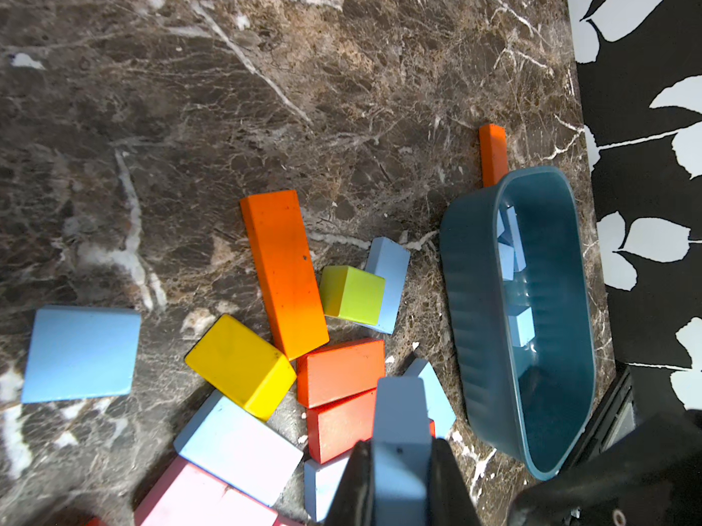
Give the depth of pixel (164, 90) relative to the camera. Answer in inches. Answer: approx. 7.1 inches
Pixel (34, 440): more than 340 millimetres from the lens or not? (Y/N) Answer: N
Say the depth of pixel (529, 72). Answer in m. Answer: approx. 0.407 metres
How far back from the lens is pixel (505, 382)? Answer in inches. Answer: approx. 9.8 inches
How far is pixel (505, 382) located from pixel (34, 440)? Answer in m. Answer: approx. 0.264 metres
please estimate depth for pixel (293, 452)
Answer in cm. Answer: approx. 19.5 centimetres
